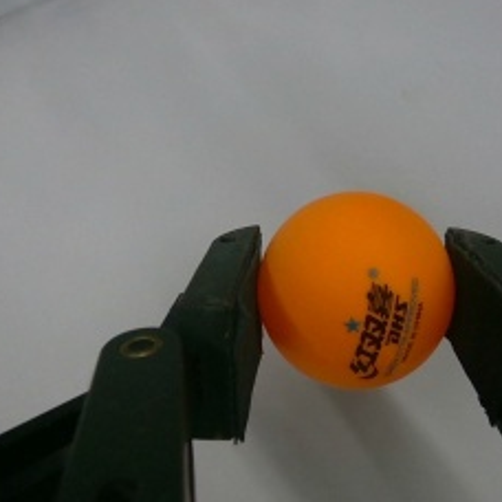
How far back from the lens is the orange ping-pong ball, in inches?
2.7
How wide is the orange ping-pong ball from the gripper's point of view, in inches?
1.3
